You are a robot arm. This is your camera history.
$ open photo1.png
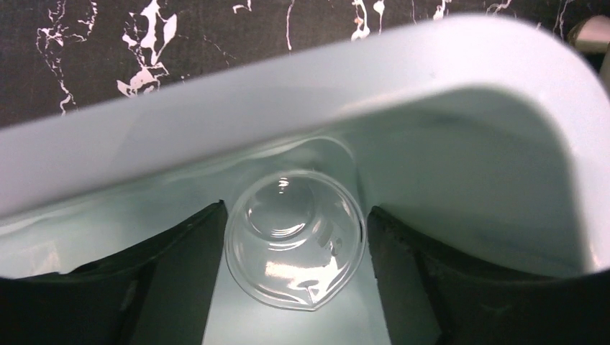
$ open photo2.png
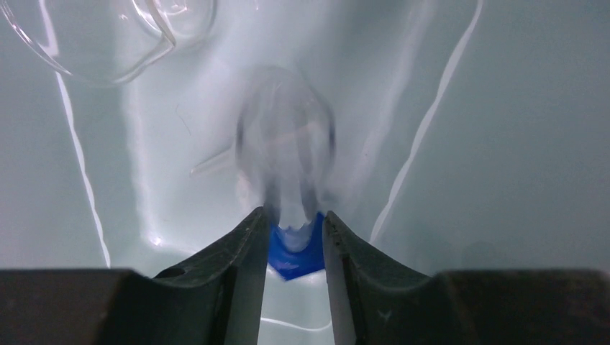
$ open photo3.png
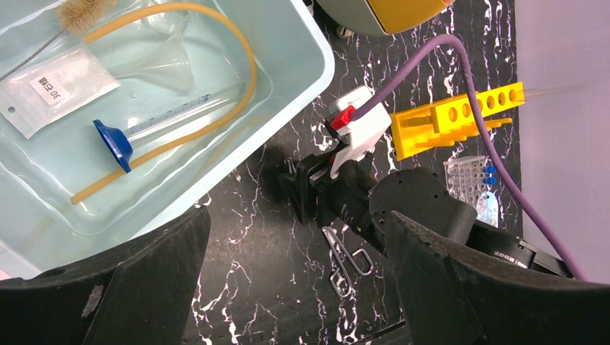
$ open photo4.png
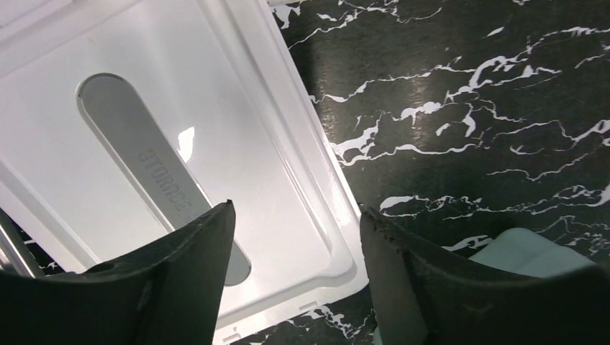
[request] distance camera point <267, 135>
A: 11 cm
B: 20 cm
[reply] B: 20 cm
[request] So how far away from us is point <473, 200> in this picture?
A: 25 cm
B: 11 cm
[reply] A: 25 cm
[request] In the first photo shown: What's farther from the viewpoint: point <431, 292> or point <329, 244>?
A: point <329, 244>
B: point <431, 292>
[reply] A: point <329, 244>
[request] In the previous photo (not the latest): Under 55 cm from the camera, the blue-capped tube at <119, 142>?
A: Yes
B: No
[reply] A: Yes
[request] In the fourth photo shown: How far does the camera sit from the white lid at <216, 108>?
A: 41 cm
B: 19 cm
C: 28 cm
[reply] B: 19 cm
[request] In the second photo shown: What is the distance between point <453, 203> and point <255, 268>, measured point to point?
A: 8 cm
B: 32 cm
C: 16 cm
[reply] C: 16 cm
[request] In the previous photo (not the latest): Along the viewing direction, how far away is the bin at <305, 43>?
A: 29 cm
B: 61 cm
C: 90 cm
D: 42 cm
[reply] A: 29 cm
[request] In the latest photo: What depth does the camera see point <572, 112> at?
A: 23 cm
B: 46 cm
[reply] A: 23 cm
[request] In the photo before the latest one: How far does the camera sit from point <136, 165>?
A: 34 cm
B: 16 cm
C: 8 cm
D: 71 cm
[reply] A: 34 cm
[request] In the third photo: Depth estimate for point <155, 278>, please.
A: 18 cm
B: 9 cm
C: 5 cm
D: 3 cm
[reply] B: 9 cm
